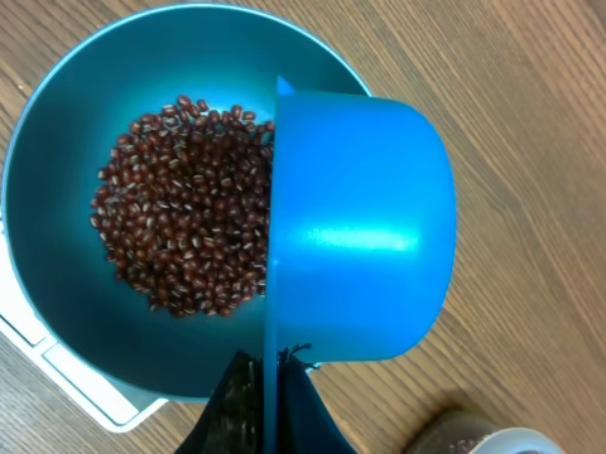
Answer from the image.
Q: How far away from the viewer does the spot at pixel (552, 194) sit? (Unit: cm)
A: 35.0 cm from the camera.
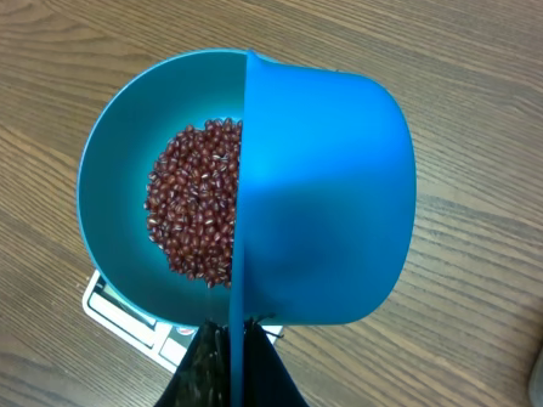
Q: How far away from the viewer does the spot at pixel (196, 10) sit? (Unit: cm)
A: 35.6 cm from the camera.
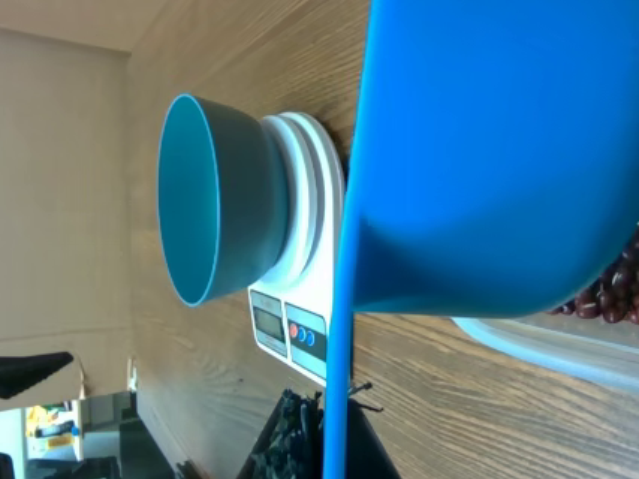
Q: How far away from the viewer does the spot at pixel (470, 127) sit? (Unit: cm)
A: 8.7 cm from the camera.
